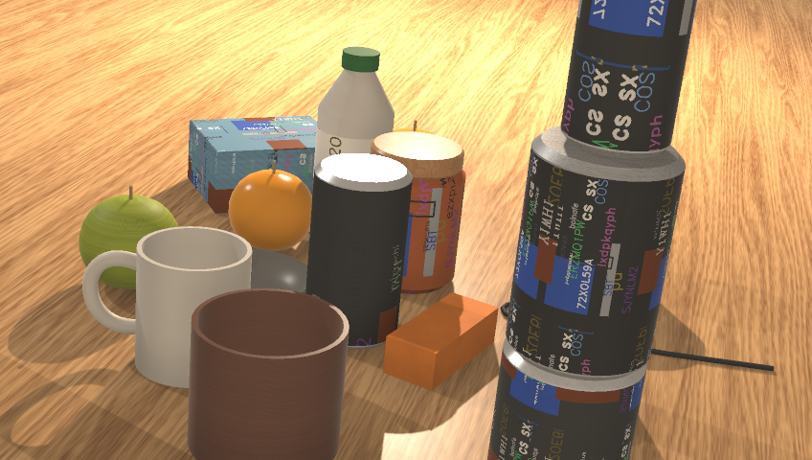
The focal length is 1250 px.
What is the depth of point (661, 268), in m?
0.60
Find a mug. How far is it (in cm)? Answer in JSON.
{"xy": [266, 388], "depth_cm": 67.6}
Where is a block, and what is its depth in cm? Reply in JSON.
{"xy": [439, 340], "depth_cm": 82.1}
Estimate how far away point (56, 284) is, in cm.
90.7
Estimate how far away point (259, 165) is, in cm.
106.1
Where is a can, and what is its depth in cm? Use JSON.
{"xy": [592, 258], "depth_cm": 58.3}
